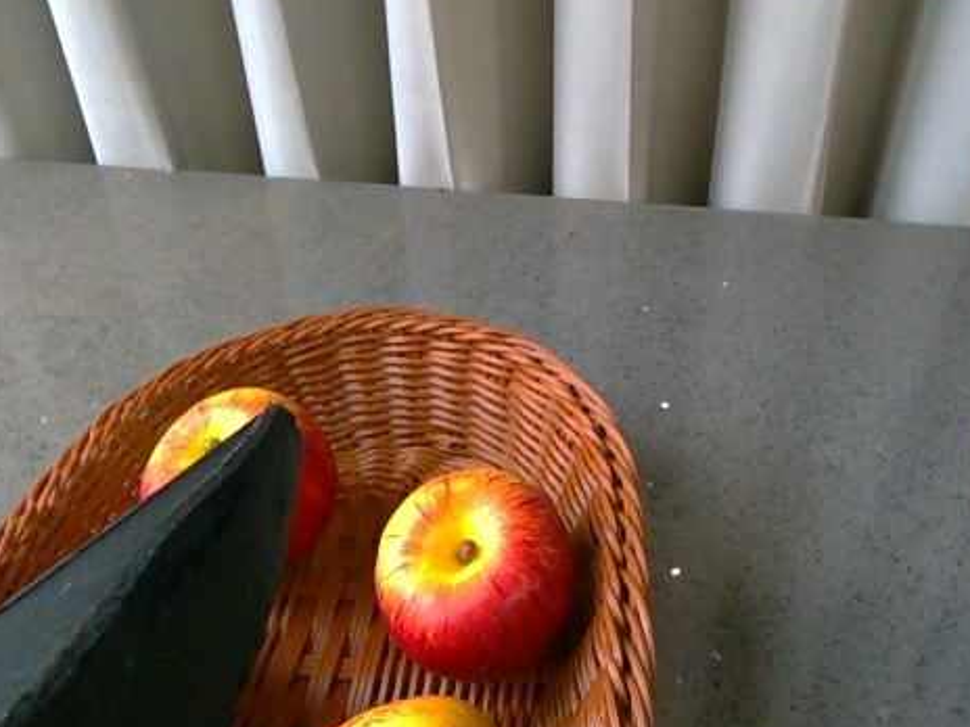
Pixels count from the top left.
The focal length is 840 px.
the wicker basket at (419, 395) side relative to gripper (left/right) = left
fingers to the wicker basket forward along the tool axis (inches) = 9.7
remaining fingertip advance to the red apple at (427, 719) (inches) = 2.2
fingers-to-red apple at (427, 719) vertical offset, gripper frame (inches; use signs: + is up) = -6.0
gripper lateral delta to the red apple at (427, 719) (inches; use signs: + is right) = -1.7
